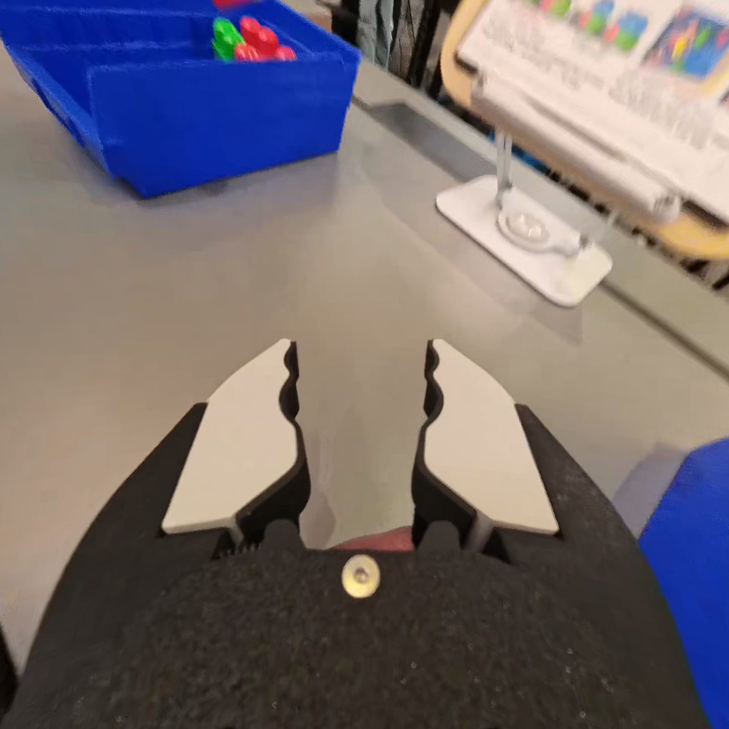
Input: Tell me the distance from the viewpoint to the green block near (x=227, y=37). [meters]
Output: About 0.36 meters.
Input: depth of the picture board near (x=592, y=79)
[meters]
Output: About 0.26 meters.
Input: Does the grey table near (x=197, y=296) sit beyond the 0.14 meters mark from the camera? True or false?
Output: True.
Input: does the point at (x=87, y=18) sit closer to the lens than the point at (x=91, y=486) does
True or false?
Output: False.
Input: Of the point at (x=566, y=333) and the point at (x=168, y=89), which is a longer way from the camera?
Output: The point at (x=566, y=333).
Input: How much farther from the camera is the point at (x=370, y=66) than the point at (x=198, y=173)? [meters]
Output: About 0.31 meters.
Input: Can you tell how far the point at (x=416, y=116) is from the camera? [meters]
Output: About 0.55 meters.
